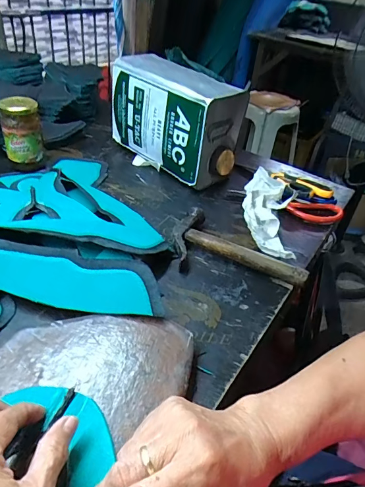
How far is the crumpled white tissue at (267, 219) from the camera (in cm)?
56.6
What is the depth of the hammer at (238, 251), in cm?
49.4
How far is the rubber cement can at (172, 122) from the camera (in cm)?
66.3
